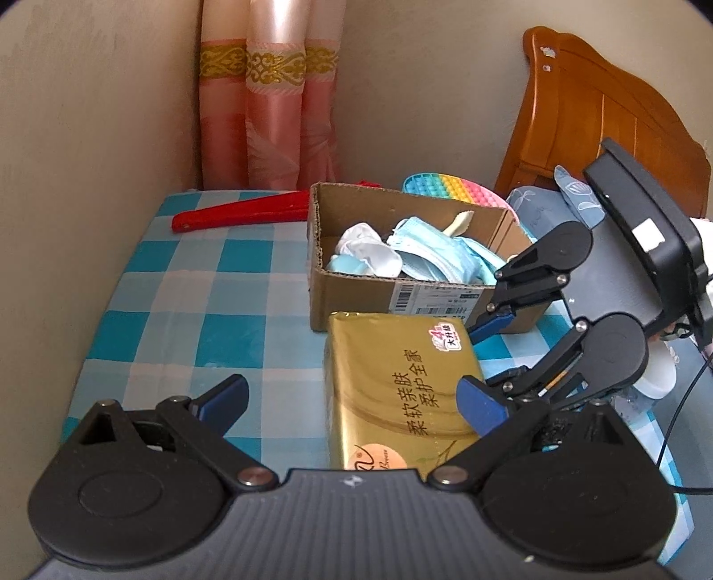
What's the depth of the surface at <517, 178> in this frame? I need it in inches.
Roughly 39.6 in from the viewpoint.
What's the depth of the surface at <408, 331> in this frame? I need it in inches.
Roughly 8.3 in from the viewpoint.
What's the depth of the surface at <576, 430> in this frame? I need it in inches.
Roughly 2.6 in from the viewpoint.
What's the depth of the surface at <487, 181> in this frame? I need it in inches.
Roughly 47.8 in from the viewpoint.
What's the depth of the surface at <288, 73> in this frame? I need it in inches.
Roughly 14.9 in from the viewpoint.
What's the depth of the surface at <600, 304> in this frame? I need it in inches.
Roughly 6.4 in from the viewpoint.
